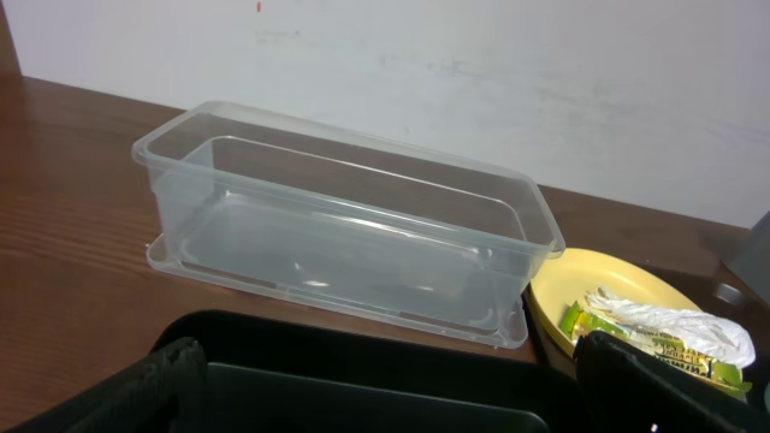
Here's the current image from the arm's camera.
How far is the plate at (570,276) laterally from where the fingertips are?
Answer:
7.8 in to the right
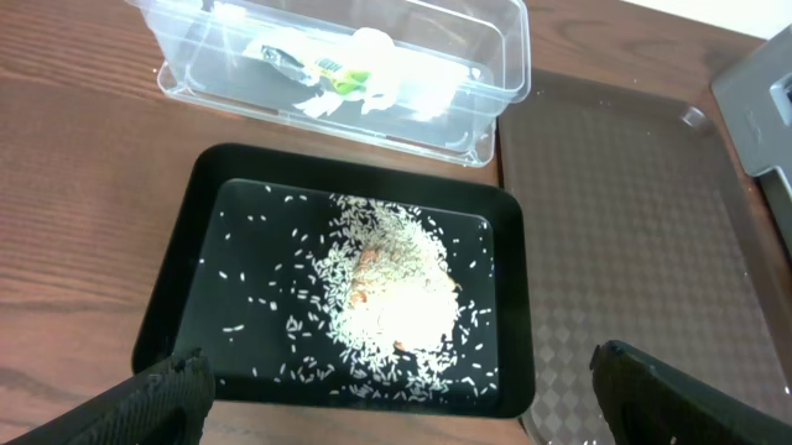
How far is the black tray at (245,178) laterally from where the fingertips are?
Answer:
5.2 in to the left
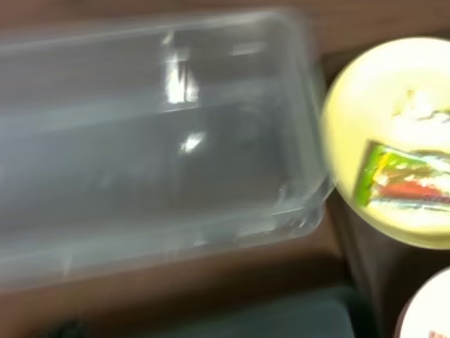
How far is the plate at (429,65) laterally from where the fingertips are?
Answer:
5.4 in to the right
